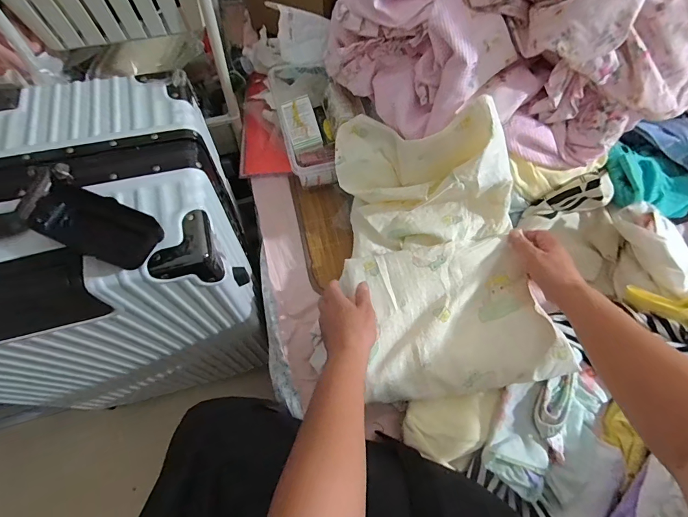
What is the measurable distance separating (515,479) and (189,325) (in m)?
0.454

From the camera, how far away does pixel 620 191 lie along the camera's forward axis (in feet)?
1.884

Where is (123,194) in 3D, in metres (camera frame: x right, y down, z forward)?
(-0.217, -0.063, 0.362)

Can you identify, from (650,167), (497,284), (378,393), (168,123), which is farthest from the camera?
(650,167)

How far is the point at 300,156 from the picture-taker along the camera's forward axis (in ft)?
2.010

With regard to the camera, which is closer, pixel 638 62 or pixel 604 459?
pixel 638 62

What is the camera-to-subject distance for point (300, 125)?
59.8 centimetres

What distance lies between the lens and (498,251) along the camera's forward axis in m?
0.523

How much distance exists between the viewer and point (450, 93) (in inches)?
17.96

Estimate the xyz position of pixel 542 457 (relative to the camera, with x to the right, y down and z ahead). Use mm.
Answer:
(250, 251, 463)

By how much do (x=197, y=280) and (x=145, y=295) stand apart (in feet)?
0.172

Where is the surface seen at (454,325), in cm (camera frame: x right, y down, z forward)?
(15.0, 9.0, 49.9)

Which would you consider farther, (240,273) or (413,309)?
(413,309)

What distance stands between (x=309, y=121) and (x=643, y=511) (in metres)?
0.672

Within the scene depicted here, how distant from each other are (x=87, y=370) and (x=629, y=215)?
2.698 ft

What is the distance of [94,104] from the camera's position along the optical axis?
41.3 centimetres

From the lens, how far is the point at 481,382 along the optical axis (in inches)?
18.53

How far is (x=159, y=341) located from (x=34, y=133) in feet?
0.953

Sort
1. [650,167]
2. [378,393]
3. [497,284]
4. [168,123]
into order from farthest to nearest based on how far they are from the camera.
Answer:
[650,167] > [497,284] > [378,393] > [168,123]

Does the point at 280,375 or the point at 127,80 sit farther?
the point at 280,375

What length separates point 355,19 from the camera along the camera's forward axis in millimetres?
503

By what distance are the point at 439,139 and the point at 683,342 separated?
41.6 centimetres

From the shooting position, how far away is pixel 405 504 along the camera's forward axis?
0.380 m
